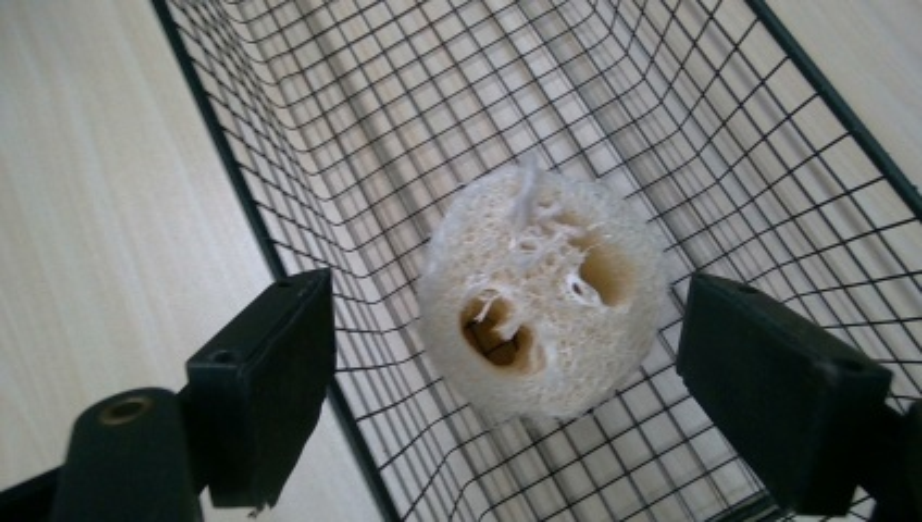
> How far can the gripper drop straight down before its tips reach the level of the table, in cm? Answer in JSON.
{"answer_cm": 8.2}
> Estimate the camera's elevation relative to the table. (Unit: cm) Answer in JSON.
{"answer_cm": 19.5}
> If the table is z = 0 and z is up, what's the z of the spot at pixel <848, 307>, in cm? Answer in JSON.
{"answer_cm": 0.0}
